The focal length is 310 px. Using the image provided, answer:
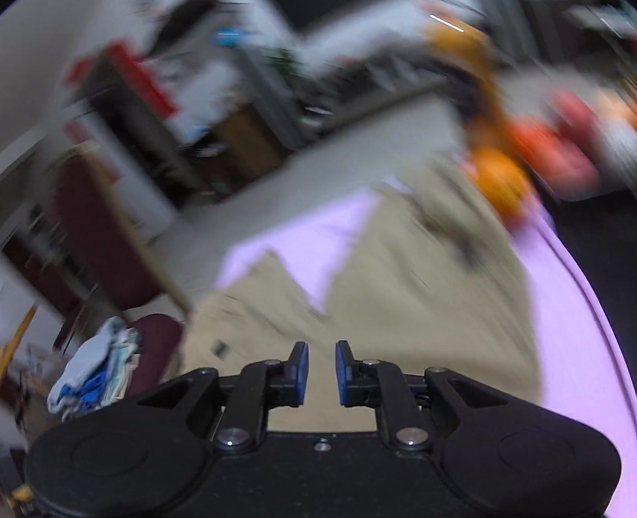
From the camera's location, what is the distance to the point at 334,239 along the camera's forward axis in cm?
49.3

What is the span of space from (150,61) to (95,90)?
1.277m

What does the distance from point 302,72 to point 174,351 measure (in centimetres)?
218.5

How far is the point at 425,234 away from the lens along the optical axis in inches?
15.06

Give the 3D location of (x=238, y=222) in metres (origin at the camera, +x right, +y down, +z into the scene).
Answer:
(-0.526, -0.244, 1.930)

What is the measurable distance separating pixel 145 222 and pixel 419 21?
11.810ft

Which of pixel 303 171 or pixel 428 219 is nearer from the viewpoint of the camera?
pixel 428 219

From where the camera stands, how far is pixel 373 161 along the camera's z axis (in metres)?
1.500

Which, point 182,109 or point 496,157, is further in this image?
point 182,109

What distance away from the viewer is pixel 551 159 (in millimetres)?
292

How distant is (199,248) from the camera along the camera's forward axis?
203.2 centimetres

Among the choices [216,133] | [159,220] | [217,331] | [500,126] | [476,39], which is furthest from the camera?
[159,220]

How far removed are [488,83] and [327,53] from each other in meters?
2.100

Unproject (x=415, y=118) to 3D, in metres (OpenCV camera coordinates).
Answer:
(0.570, -0.839, 1.605)

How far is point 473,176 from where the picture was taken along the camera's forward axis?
0.317 m

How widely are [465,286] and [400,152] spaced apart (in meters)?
1.271

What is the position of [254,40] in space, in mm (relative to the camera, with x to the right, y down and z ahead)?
(-507, -1738, 1906)

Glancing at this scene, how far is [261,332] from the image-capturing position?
1.398ft

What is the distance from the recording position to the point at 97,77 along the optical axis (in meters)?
2.311

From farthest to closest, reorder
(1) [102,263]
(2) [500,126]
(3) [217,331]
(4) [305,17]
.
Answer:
(4) [305,17] → (1) [102,263] → (3) [217,331] → (2) [500,126]

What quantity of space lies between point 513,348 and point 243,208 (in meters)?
2.005

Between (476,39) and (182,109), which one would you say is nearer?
(476,39)

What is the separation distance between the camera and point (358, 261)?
1.396 feet
